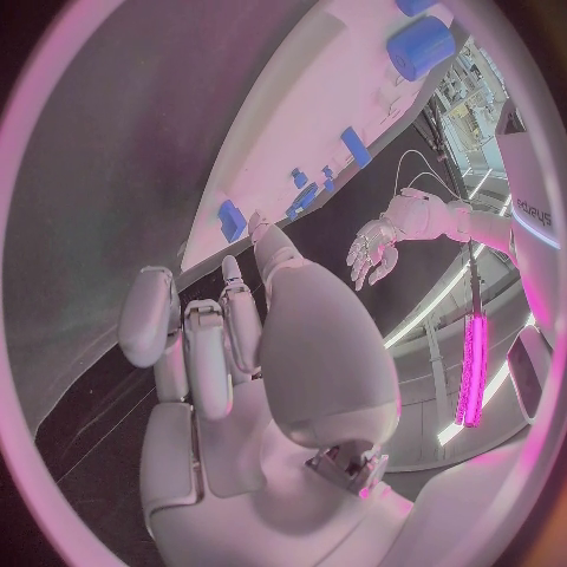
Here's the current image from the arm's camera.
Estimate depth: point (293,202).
Looking through the camera, point (293,202) is about 28.1 cm away.

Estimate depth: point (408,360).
Looking through the camera, point (408,360) is about 215.6 cm away.

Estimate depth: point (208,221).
Looking through the camera, point (208,221) is about 12.5 cm away.

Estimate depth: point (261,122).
Looking through the camera, point (261,122) is about 6.7 cm away.

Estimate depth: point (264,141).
Looking through the camera, point (264,141) is about 7.9 cm away.

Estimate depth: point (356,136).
Looking through the camera, point (356,136) is about 11.9 cm away.

